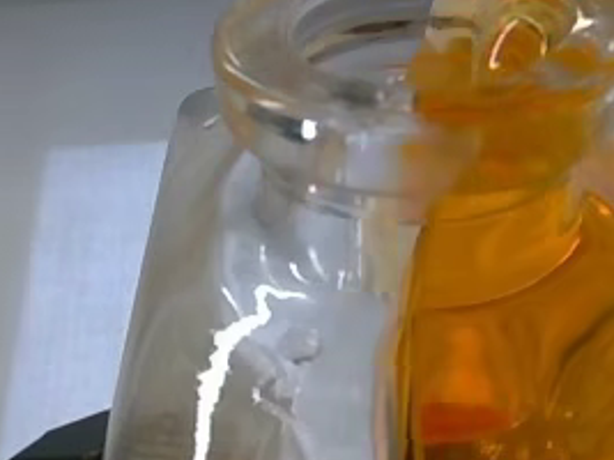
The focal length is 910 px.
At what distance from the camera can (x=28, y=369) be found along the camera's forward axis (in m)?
0.76

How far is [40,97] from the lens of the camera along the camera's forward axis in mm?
864

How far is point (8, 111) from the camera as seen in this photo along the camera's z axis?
858mm

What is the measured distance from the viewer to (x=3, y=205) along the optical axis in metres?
0.82

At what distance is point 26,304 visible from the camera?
78.5 cm

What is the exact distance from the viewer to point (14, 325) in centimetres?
77.8

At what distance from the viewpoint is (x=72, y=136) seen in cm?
85.0
